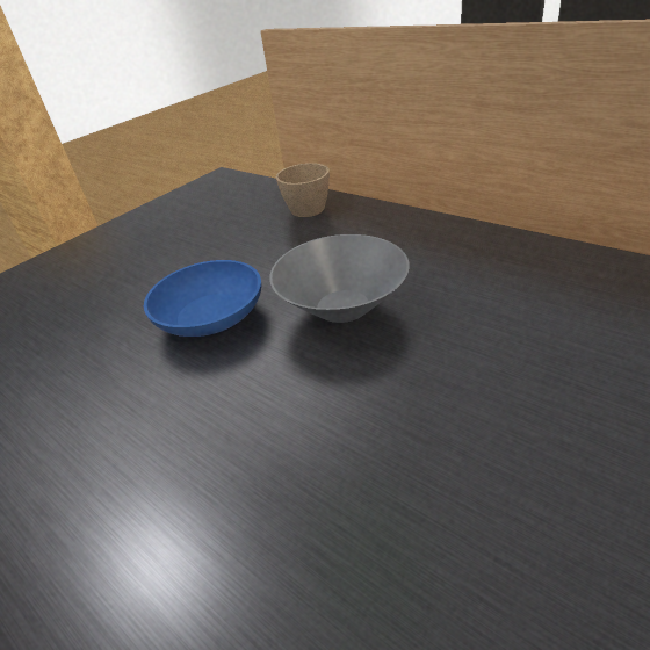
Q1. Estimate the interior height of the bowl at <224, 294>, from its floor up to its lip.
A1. around 36 millimetres

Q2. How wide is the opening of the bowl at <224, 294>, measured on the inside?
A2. around 147 millimetres

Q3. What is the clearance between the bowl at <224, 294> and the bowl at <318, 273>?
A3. around 26 millimetres

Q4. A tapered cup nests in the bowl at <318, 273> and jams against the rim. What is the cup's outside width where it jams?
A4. around 169 millimetres

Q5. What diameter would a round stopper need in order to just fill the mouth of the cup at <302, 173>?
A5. around 86 millimetres

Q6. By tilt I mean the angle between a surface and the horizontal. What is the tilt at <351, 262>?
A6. around 48 degrees

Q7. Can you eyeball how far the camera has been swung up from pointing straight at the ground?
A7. around 52 degrees

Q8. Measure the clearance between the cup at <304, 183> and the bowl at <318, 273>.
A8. around 184 millimetres

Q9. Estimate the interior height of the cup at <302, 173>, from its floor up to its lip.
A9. around 62 millimetres

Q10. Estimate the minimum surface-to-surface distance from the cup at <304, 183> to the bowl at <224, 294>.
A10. around 204 millimetres

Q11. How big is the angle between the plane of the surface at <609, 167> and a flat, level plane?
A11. around 90 degrees

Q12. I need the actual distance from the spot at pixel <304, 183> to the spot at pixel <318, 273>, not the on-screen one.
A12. around 224 millimetres

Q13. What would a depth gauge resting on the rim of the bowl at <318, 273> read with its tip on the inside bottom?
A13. around 58 millimetres

